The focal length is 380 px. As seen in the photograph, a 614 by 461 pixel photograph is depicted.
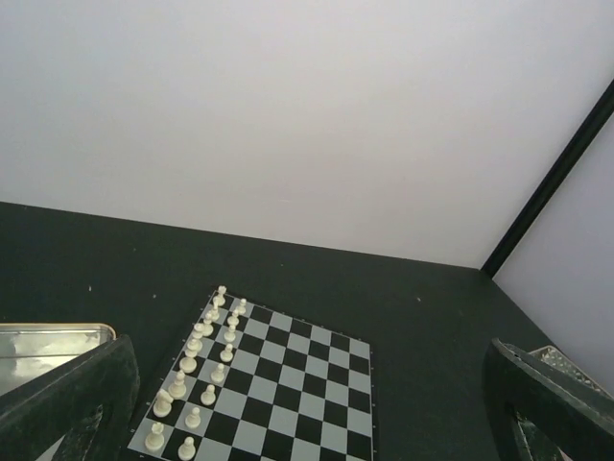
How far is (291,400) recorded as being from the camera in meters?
0.460

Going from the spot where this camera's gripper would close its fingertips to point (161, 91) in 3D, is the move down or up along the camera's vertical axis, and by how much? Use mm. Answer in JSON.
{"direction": "up", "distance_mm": 260}

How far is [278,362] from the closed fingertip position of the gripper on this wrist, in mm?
434

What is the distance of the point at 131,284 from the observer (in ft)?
1.819

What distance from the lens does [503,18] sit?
676 millimetres

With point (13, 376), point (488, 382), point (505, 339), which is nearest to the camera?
point (488, 382)

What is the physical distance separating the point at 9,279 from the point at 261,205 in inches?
16.65

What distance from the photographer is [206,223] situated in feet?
2.486

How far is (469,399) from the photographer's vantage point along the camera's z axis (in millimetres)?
588

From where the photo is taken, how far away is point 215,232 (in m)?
0.743

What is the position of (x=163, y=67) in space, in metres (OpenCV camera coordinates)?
(-0.227, -0.258, 0.583)

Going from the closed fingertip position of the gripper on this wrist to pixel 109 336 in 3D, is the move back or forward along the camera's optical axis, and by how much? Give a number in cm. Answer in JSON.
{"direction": "forward", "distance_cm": 31.7}

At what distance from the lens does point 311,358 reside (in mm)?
530

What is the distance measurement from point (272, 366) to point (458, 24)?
64.9 cm

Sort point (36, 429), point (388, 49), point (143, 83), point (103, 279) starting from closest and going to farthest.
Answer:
1. point (36, 429)
2. point (103, 279)
3. point (143, 83)
4. point (388, 49)

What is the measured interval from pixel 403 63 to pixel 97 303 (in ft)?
2.070

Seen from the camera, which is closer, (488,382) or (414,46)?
(488,382)

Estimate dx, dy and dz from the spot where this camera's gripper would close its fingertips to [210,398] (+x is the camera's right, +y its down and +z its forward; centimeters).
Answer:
(-11.1, 15.2, 32.6)

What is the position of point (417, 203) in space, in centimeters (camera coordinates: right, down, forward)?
(25.1, -6.9, 86.9)

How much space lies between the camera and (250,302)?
1.922 ft

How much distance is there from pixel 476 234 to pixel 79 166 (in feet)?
2.963

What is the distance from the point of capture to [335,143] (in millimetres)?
731

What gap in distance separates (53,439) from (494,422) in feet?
0.303

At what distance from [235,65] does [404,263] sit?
56.7cm

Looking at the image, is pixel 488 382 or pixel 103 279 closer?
pixel 488 382

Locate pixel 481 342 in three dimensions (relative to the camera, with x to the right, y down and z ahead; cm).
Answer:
(33.7, 21.3, 73.1)

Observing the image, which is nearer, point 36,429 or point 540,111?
point 36,429
